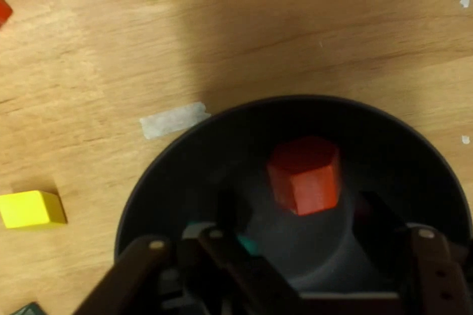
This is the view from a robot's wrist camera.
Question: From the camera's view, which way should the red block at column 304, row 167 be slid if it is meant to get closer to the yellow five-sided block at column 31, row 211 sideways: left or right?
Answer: left

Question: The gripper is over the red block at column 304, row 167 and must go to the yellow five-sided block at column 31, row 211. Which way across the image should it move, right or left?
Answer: left

